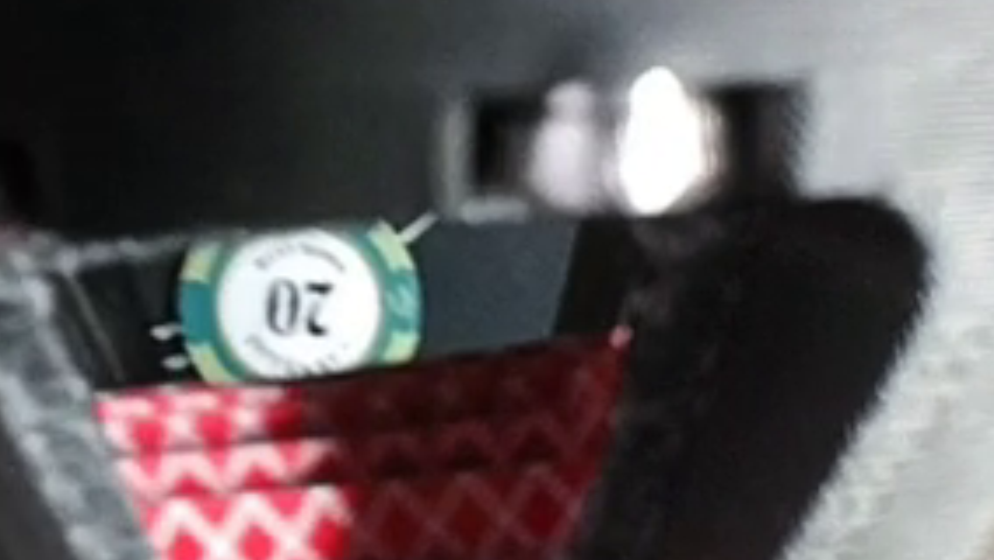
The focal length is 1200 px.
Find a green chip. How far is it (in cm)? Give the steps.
Position in the image: (309, 299)
Endpoints: (180, 319), (419, 289)
Size in the image = sqrt((419 - 180)**2 + (319 - 289)**2) = 241 px
Actual size ~ 4.0 cm
Depth = focal length * actual size / size in the image = 1200 * 4.0 / 241 = 19.9 cm
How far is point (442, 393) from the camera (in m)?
0.076
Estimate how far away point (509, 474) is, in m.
0.071
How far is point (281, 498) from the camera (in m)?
0.071
